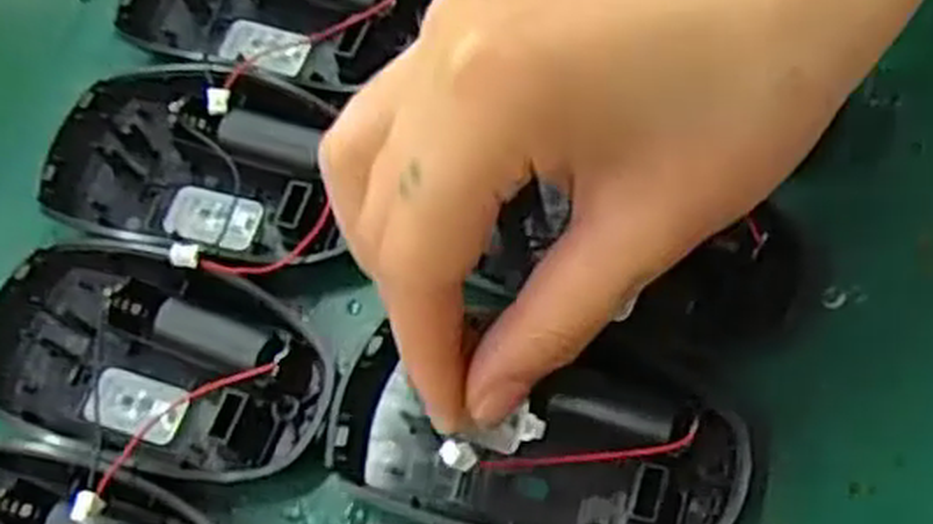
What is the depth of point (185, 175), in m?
0.284
